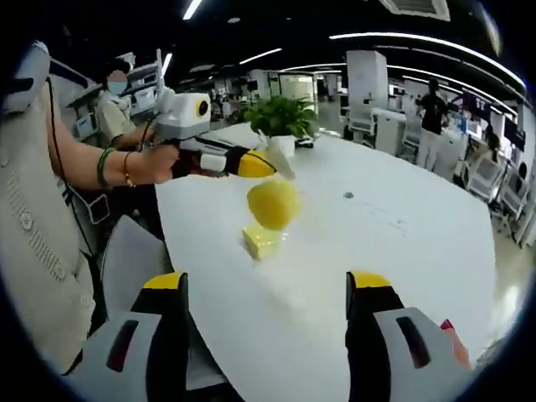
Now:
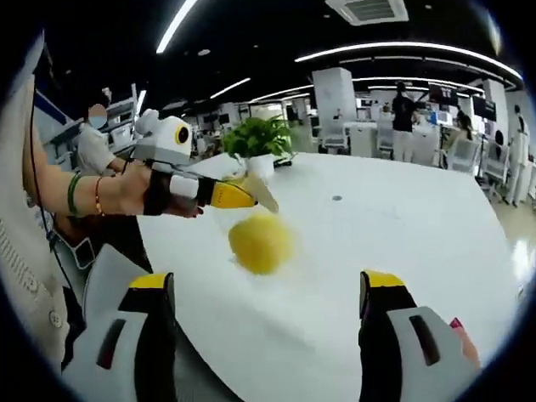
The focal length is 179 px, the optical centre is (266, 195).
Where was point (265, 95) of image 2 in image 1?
[296, 66]
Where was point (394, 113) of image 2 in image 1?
[425, 109]
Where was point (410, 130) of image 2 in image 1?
[438, 132]
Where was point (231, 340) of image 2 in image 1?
[227, 316]
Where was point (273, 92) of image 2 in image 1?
[305, 64]
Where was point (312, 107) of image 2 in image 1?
[343, 85]
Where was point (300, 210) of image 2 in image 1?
[311, 200]
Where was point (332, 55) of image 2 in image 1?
[368, 38]
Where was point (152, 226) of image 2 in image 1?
[168, 195]
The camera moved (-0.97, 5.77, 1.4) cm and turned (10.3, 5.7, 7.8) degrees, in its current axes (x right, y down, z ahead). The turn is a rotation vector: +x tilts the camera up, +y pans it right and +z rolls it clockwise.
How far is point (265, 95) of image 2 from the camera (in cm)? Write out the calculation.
Same point in image 1: (296, 66)
Lens distortion: too large to triangulate
Depth by eye ~ 524.5 cm
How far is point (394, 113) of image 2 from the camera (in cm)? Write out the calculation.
Same point in image 1: (425, 109)
Lens distortion: too large to triangulate
Depth by eye ~ 199.1 cm
